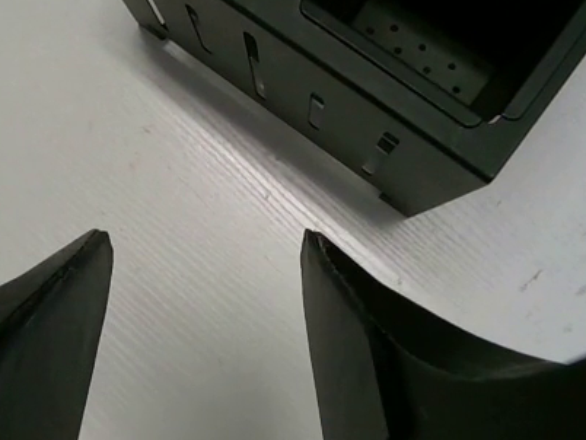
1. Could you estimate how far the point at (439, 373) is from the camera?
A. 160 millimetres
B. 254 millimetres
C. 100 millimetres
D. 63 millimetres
D
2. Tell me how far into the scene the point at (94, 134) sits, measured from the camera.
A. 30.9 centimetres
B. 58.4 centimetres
A
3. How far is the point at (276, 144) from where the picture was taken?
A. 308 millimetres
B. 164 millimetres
A
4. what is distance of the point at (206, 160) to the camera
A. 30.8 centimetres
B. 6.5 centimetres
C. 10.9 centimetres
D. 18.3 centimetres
A
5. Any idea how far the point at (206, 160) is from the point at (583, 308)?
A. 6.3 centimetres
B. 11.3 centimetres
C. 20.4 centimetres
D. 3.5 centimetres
C
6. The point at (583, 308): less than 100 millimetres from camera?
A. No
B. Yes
A
